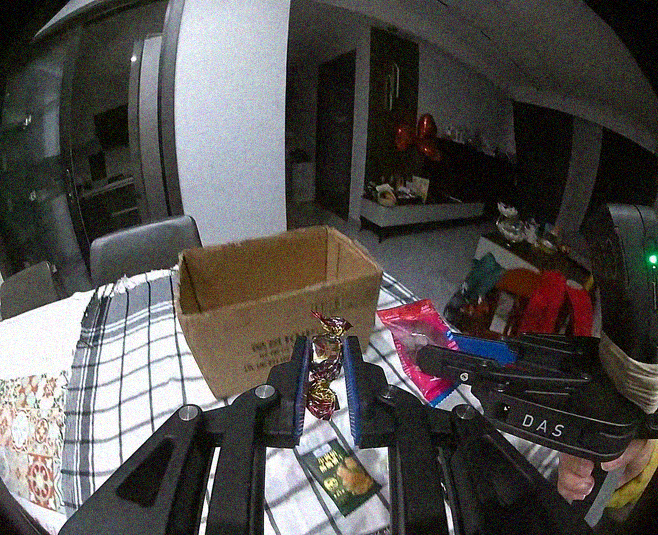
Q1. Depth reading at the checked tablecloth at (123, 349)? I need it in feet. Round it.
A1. 1 foot

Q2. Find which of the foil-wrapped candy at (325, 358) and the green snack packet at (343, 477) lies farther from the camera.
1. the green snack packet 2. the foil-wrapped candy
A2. 1

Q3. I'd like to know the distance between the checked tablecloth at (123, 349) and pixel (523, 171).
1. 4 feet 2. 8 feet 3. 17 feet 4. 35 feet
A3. 3

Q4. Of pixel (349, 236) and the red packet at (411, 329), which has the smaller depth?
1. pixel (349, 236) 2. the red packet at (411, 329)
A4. 2

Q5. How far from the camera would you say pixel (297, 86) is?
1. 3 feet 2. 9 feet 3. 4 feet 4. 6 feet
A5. 2

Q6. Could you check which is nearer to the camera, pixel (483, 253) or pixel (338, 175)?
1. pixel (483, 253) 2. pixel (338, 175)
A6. 1

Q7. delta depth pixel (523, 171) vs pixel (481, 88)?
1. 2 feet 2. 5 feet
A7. 1

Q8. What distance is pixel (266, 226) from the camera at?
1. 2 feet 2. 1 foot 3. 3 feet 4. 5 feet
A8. 4

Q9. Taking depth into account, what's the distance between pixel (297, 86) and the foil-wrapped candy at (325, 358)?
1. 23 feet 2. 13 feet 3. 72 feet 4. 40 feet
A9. 2

